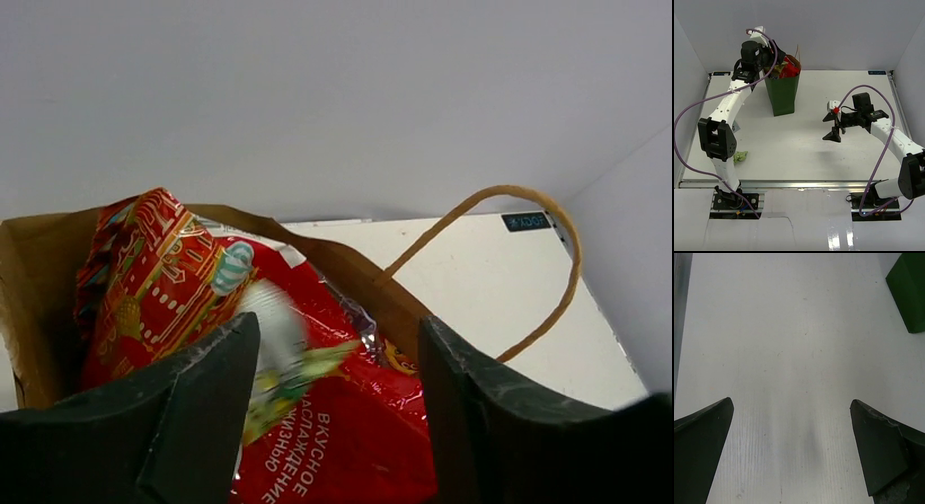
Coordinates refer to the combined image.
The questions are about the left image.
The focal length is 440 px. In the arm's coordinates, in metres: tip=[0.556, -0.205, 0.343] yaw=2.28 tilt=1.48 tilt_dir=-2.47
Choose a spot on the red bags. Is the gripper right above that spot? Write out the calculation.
Red bags: at (338, 451)
Going straight down, the gripper lands at: (276, 392)
Error right in the image ≈ 0.038 m
Error up in the image ≈ -0.020 m
Image right, in the arm's axes = (cos(yaw), sin(yaw)) = (cos(2.28), sin(2.28)) = (-0.651, 0.759)
Image up, in the arm's axes = (-sin(yaw), cos(yaw)) = (-0.759, -0.651)
Move = error right × image right + error up × image up = 0.038 × (-0.651, 0.759) + (-0.020) × (-0.759, -0.651) = (-0.010, 0.042) m
Target = tip + move = (0.556, -0.205) + (-0.010, 0.042) = (0.546, -0.163) m
Length of the move = √((-0.010)² + 0.042²) = 0.043 m
Lined up (within 0.02 m)? 0.043 ≥ 0.02, so no
